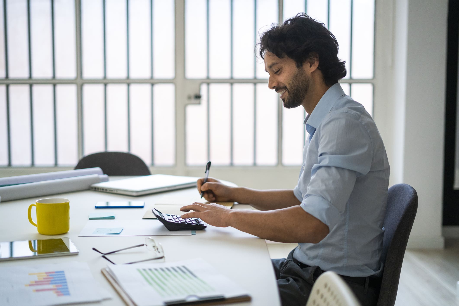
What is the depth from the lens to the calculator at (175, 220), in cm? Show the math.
Opposite edges: (153, 214), (206, 226)
Real size across the view ≈ 17.0 cm
Size in pixels = √((206 - 153)² + (226 - 214)²) = 54 px
Focal length ≈ 370 px
Depth = focal length · real size / size in pixels = 370 · 17.0 / 54 = 116.5 cm
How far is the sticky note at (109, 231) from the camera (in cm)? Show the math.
Opposite edges: (93, 231), (122, 231)
Real size across the view ≈ 8.6 cm
Size in pixels = 122 - 93 = 29 px
Depth = focal length · real size / size in pixels = 370 · 8.6 / 29 = 109.7 cm
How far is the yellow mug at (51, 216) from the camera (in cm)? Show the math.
Opposite edges: (27, 216), (69, 216)
Real size across the view ≈ 12.3 cm
Size in pixels = 69 - 27 = 42 px
Depth = focal length · real size / size in pixels = 370 · 12.3 / 42 = 108.4 cm
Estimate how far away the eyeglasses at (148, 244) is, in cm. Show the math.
Opposite edges: (102, 257), (162, 246)
Real size across the view ≈ 15.3 cm
Size in pixels = √((162 - 102)² + (257 - 246)²) = 61 px
Depth = focal length · real size / size in pixels = 370 · 15.3 / 61 = 92.8 cm
